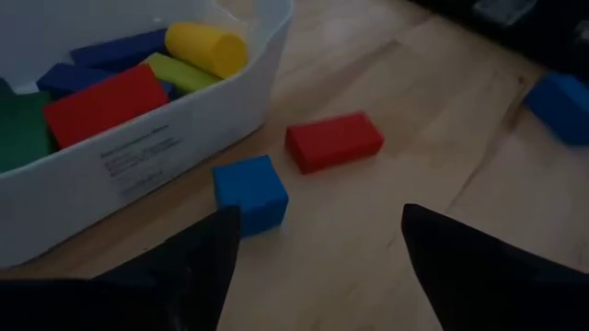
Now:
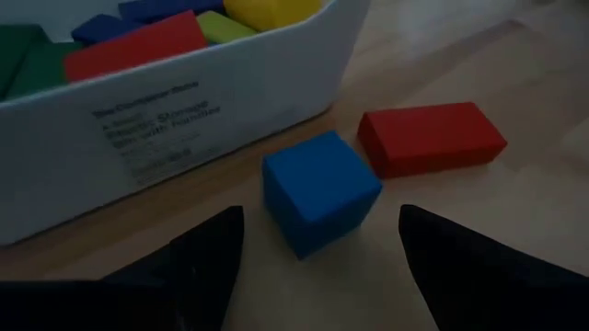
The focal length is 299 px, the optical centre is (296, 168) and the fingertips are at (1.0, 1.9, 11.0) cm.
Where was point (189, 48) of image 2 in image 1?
[157, 100]
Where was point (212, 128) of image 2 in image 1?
[177, 153]
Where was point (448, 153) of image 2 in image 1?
[346, 151]
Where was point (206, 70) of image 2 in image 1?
[174, 117]
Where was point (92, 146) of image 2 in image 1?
[97, 177]
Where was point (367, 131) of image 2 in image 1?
[291, 141]
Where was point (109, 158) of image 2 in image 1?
[107, 185]
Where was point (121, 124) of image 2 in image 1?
[117, 160]
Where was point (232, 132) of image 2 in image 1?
[191, 154]
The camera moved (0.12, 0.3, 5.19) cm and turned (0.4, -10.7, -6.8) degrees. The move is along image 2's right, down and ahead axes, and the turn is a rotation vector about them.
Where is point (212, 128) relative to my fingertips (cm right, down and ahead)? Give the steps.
Same point in image 1: (177, 153)
Lens distortion: small
Without the rotation = (177, 153) rotated by (-0.4, 10.7, 6.8) degrees = (240, 146)
Parallax in x = 240 - 212 = 28 px
Pixels from centre = 240 - 296 = -56 px
Depth = (focal length * move right - pixels from centre * move ahead) / parallax = (299 * 0.12 - (-56) * 5.19) / 28 = (35.88 - (-290.64)) / 28 = 326.52 / 28 = 11.7 cm
Right of the camera = (x - centre x) * depth / focal length = (212 - 296) * 11.7 / 299 = -3.3 cm
Down from the camera = (y - centre y) * depth / focal length = (128 - 168) * 11.7 / 299 = -1.6 cm
Offset = (right, down, depth) - fingertips = (-3.3, -1.6, 11.7) - (1.0, 1.9, 11.0) = (-4.3, -3.5, 0.7) cm
Between the fingers? no
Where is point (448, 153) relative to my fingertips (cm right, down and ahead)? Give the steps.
Same point in image 1: (346, 151)
Lens distortion: small
Without the rotation = (346, 151) rotated by (-0.4, 10.7, 6.8) degrees = (407, 162)
Parallax in x = 407 - 448 = -41 px
Pixels from centre = 407 - 296 = 111 px
Depth = (focal length * move right - pixels from centre * move ahead) / parallax = (299 * 0.12 - 111 * 5.19) / (-41) = (35.88 - 576.09) / (-41) = -540.21 / (-41) = 13.2 cm
Right of the camera = (x - centre x) * depth / focal length = (448 - 296) * 13.2 / 299 = 6.7 cm
Down from the camera = (y - centre y) * depth / focal length = (153 - 168) * 13.2 / 299 = -0.7 cm
Offset = (right, down, depth) - fingertips = (6.7, -0.7, 13.2) - (1.0, 1.9, 11.0) = (5.7, -2.6, 2.2) cm
Between the fingers? no
